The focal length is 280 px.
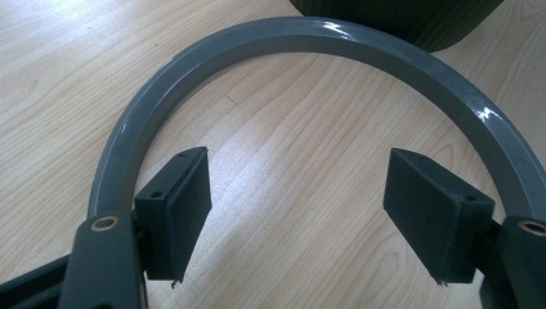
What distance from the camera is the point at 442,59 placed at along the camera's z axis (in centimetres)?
22.6

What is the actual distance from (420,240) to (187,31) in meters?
0.21

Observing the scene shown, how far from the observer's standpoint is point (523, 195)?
0.17 metres

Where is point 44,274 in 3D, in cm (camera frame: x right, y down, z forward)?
(-4.9, 2.6, 6.0)

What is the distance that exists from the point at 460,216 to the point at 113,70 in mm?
211

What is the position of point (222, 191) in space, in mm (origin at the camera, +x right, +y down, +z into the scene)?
(-30, 21, 163)

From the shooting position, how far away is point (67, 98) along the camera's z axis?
7.02 inches

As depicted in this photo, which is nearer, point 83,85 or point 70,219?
point 70,219

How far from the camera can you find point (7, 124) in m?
0.17

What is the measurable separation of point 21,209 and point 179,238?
131mm

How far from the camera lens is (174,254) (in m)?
0.07

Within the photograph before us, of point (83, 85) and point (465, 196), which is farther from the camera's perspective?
point (83, 85)

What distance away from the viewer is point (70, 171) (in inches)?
6.25

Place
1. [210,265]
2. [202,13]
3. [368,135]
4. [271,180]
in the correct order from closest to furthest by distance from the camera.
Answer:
1. [210,265]
2. [271,180]
3. [368,135]
4. [202,13]

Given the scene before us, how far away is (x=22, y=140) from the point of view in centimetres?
16.4

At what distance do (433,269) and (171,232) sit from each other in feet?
0.24

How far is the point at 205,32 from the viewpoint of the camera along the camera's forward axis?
21.4 centimetres

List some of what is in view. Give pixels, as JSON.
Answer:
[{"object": "ring", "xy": [309, 35]}]
